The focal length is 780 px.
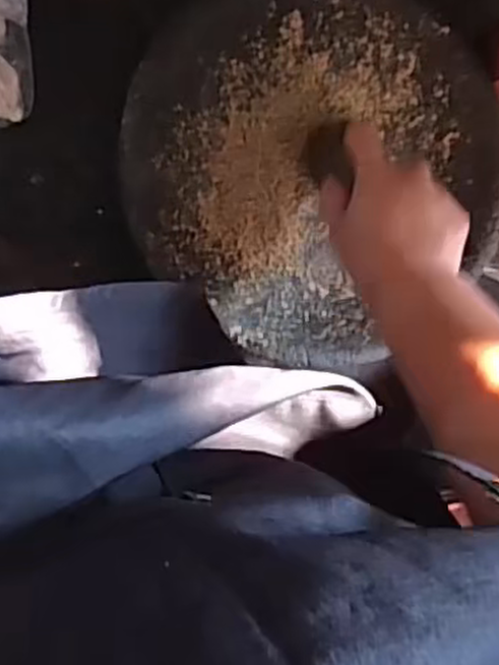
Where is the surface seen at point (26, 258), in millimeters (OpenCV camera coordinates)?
(-174, -57, 602)

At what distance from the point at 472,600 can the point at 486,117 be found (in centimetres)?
50.8

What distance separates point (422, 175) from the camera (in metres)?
0.520

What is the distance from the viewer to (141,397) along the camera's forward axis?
1.066 ft

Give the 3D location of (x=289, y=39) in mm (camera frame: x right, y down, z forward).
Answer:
(29, -222, 594)

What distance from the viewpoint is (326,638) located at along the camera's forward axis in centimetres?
16.6

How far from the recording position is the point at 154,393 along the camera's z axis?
0.330m

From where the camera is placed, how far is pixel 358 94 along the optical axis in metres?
0.615

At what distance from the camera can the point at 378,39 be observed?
0.610 m

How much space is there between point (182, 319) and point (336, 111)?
224 millimetres

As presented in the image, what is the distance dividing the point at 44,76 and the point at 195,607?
51.7 cm

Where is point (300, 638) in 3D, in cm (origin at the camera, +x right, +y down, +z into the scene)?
(1.0, 6.4, 16.5)

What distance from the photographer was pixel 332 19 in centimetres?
59.9

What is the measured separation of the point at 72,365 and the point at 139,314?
0.252 feet

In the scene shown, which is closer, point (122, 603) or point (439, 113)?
point (122, 603)

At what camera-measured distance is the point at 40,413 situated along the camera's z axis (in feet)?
0.949

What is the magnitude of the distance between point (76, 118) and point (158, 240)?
129 millimetres

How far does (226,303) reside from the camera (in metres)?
0.591

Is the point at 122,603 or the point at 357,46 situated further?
the point at 357,46

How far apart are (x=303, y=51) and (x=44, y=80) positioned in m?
0.200
